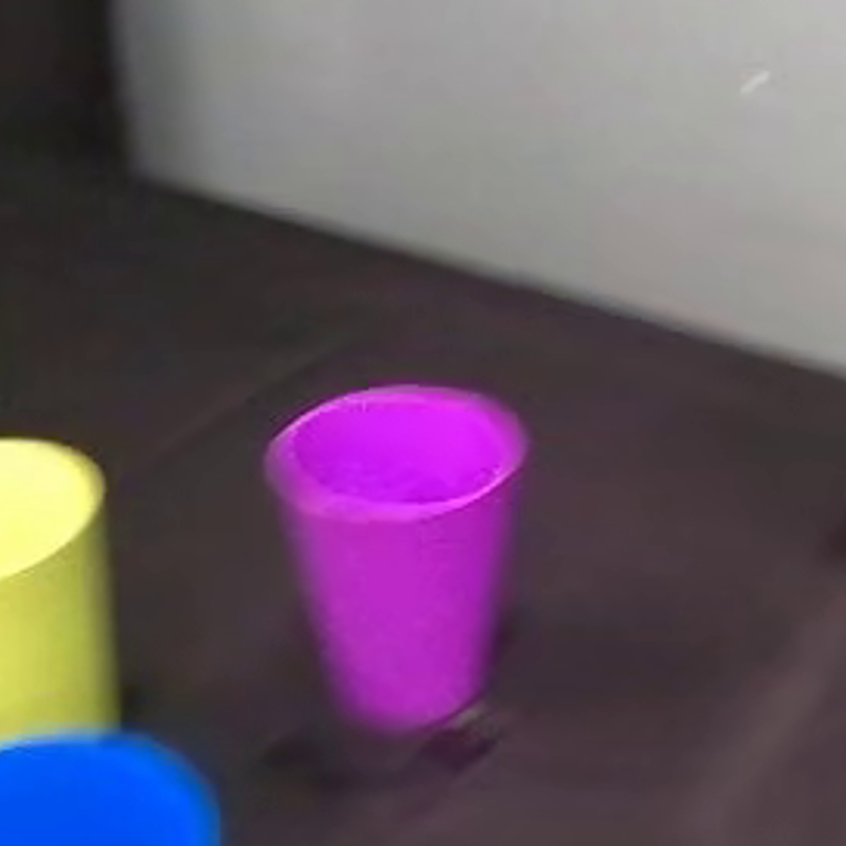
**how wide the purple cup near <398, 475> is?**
2.2 inches

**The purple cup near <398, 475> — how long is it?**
3.9 inches

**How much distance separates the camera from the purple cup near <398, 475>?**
14.2 inches

